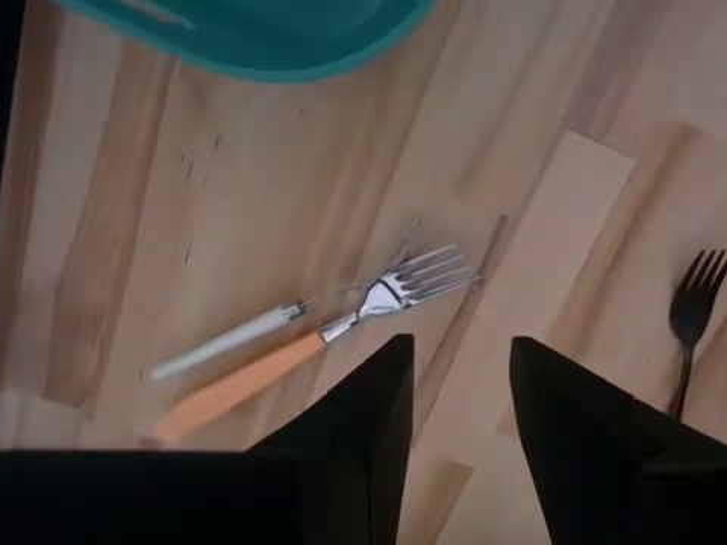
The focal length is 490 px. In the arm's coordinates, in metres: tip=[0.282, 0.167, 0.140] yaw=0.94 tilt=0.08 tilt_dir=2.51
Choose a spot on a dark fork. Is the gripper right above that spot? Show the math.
Dark fork: at (694, 295)
Where the gripper would land: (447, 237)
Offset right in the picture ≈ 0.139 m
Offset up in the picture ≈ -0.036 m
Picture right, in the arm's axes = (cos(yaw), sin(yaw)) = (cos(0.94), sin(0.94)) = (0.590, 0.808)
Picture up, in the arm's axes = (-sin(yaw), cos(yaw)) = (-0.808, 0.590)
Move = offset right * picture right + offset up * picture up = 0.139 * (0.590, 0.808) + (-0.036) * (-0.808, 0.590) = (0.111, 0.091) m
Goal = tip + move = (0.282, 0.167) + (0.111, 0.091) = (0.393, 0.258) m
Distance to move = sqrt(0.111^2 + 0.091^2) = 0.144 m
Lined up (within 0.02 m)? 0.144 >= 0.02, so no
